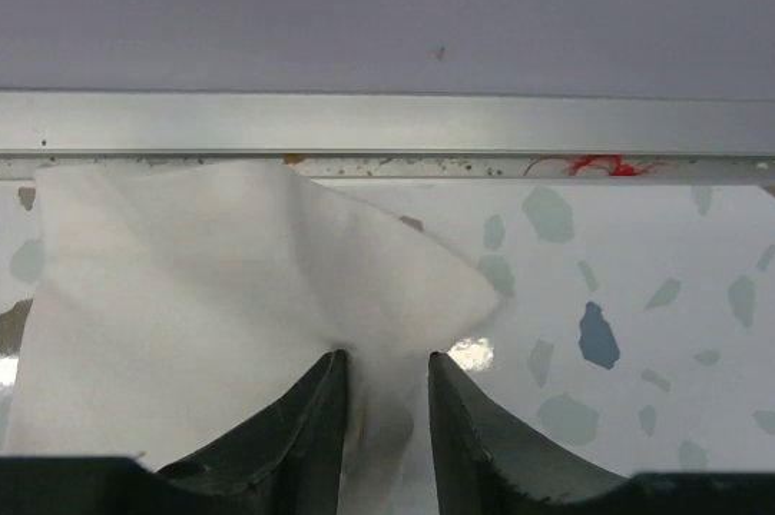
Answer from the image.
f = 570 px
Measured along the approach axis, the fingertips are short of the white cloth seen at x=209, y=276 by 23 millimetres.
The white cloth seen at x=209, y=276 is positioned to the gripper's left.
Only counting the approach direction, the metal rail seen at x=380, y=122 is forward of the fingertip plane by 90 millimetres.
